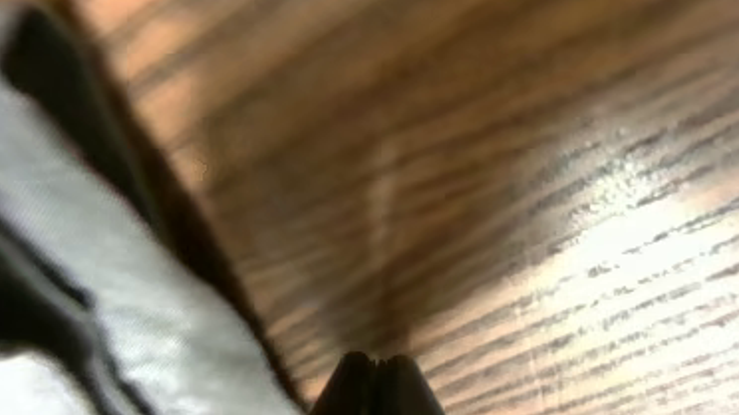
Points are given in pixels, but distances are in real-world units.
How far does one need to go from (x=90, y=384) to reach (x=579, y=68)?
0.095m

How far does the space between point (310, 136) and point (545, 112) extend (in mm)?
29

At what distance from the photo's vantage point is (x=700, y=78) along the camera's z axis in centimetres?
6.7

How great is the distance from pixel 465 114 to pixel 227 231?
0.039 m

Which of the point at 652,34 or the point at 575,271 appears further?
the point at 575,271

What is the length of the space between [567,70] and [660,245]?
0.027m

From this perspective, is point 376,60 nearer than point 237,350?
Yes

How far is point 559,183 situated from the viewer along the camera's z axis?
0.255ft

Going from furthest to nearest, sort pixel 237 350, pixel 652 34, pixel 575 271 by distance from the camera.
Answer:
pixel 237 350, pixel 575 271, pixel 652 34

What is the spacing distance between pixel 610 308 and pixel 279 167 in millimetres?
48

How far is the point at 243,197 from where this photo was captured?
0.291 ft

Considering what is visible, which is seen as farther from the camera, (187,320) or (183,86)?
(187,320)

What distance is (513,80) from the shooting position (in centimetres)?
7.1

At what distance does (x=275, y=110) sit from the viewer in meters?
0.079

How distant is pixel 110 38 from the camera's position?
78 mm

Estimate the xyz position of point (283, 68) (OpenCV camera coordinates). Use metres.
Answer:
(-0.010, -0.017, 0.075)

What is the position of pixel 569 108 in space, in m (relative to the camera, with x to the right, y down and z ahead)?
(0.022, -0.011, 0.072)

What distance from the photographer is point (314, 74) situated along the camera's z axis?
0.247 feet

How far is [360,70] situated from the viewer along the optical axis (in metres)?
0.074

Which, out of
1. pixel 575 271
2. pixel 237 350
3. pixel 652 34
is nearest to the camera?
pixel 652 34

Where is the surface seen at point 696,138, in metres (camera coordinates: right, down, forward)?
(0.036, -0.008, 0.071)

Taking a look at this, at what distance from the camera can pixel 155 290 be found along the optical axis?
9.9 centimetres

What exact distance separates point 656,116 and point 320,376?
0.067m
